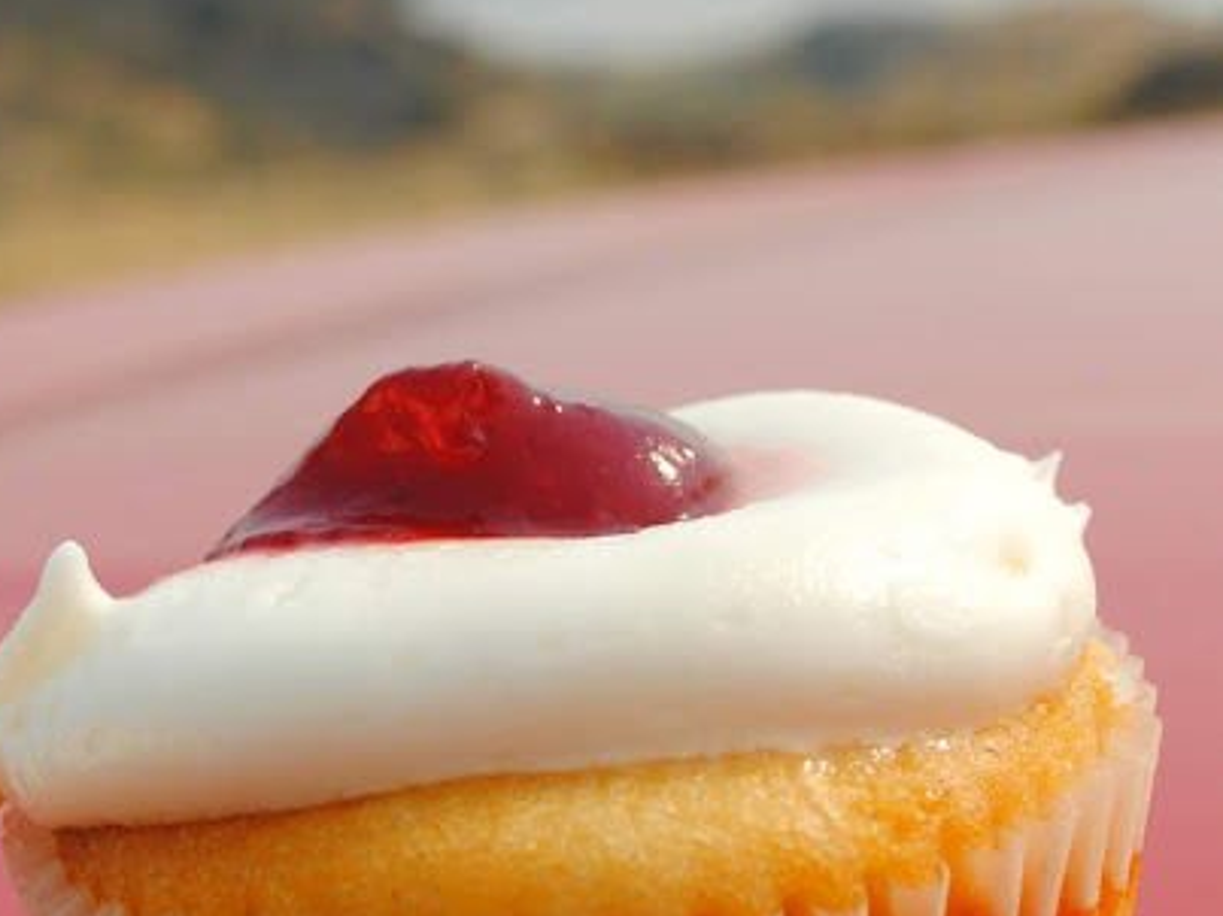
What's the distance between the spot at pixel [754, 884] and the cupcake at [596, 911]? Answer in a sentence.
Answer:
I'd say 0.9cm.
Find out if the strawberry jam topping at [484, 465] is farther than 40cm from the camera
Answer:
No.
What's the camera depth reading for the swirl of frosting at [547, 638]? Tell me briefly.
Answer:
Looks like 22.3cm.
